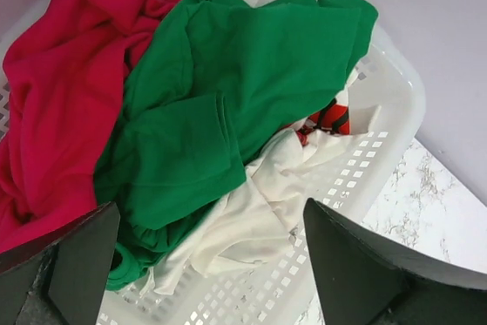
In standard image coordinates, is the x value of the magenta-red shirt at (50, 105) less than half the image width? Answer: yes
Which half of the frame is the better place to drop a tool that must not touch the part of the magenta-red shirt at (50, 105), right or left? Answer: right
